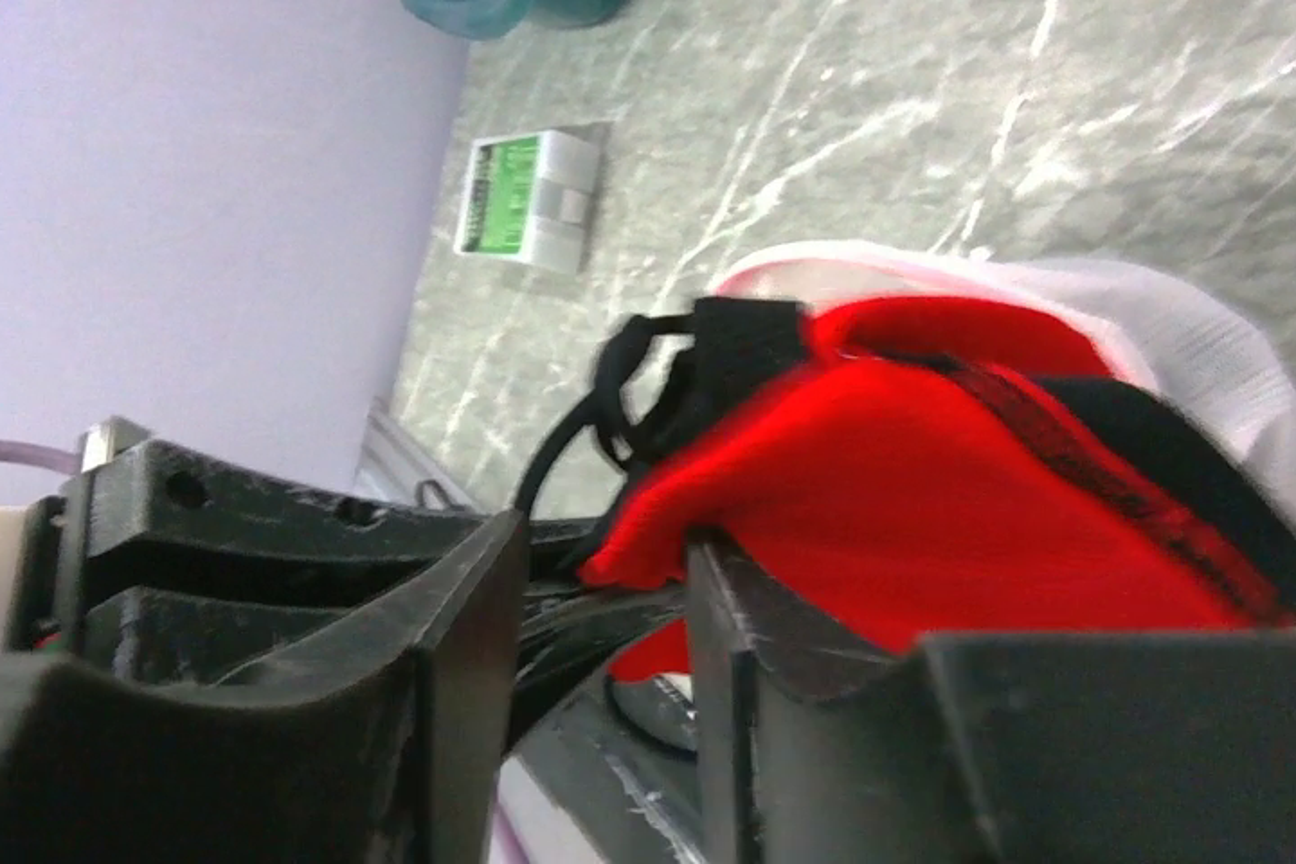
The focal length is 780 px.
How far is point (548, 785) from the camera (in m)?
0.501
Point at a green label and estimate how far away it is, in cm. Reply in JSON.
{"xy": [503, 161], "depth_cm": 52.2}
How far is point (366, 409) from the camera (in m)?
0.751
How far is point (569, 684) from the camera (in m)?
0.187
